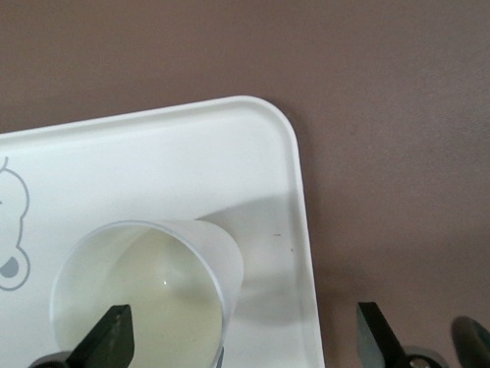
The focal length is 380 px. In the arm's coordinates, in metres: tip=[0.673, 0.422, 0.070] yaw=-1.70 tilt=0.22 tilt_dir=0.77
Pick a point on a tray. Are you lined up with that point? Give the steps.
Tray: at (218, 161)
Spot straight below the gripper: (268, 273)
Gap right in the picture ≈ -0.031 m
Gap up in the picture ≈ 0.068 m
Picture right, in the arm's axes = (cos(yaw), sin(yaw)) = (cos(-1.70), sin(-1.70)) = (-0.129, -0.992)
Picture up, in the arm's axes = (-sin(yaw), cos(yaw)) = (0.992, -0.129)
Move = gap right * picture right + gap up * picture up = -0.031 * (-0.129, -0.992) + 0.068 * (0.992, -0.129) = (0.071, 0.022) m
Goal = tip + move = (0.673, 0.422) + (0.071, 0.022) = (0.744, 0.444) m
Length of the move = sqrt(0.071^2 + 0.022^2) = 0.074 m
Lined up (within 0.02 m)? 0.074 >= 0.02, so no
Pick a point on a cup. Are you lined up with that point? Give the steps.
Cup: at (176, 270)
Spot straight below the gripper: (268, 273)
Gap right in the picture ≈ -0.057 m
Gap up in the picture ≈ 0.002 m
Picture right, in the arm's axes = (cos(yaw), sin(yaw)) = (cos(-1.70), sin(-1.70)) = (-0.129, -0.992)
Picture up, in the arm's axes = (-sin(yaw), cos(yaw)) = (0.992, -0.129)
Move = gap right * picture right + gap up * picture up = -0.057 * (-0.129, -0.992) + 0.002 * (0.992, -0.129) = (0.009, 0.056) m
Goal = tip + move = (0.673, 0.422) + (0.009, 0.056) = (0.682, 0.478) m
Length of the move = sqrt(0.009^2 + 0.056^2) = 0.057 m
Lined up (within 0.02 m)? 0.057 >= 0.02, so no
